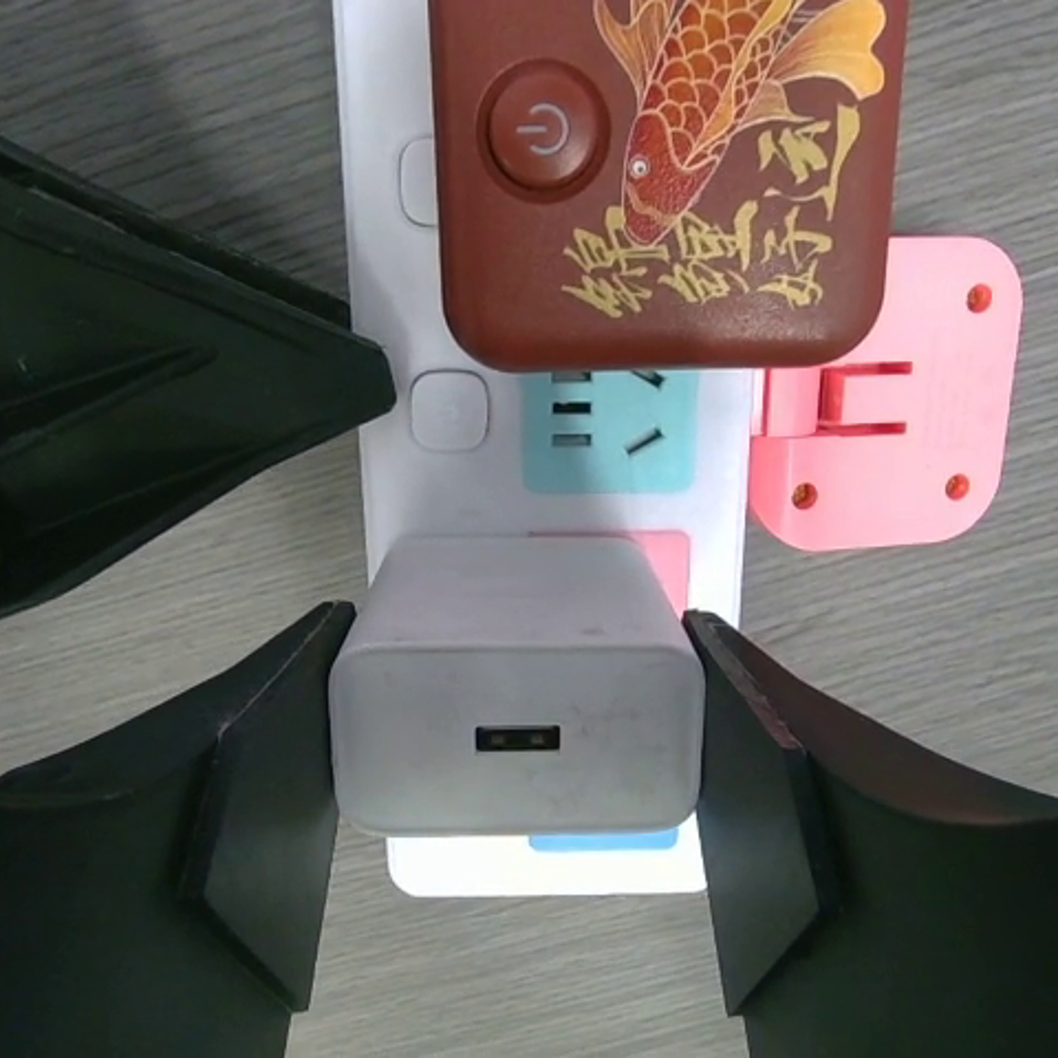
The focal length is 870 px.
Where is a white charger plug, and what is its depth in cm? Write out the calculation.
Location: (516, 688)
Opposite edges: (331, 685), (704, 685)
Size in pixels = 704 - 331 = 373 px
True size ≈ 5.2 cm
Depth = focal length × true size / size in pixels = 870 × 5.2 / 373 = 12.1 cm
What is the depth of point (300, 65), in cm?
17.7
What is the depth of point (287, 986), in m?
0.104
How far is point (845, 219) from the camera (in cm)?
10.9
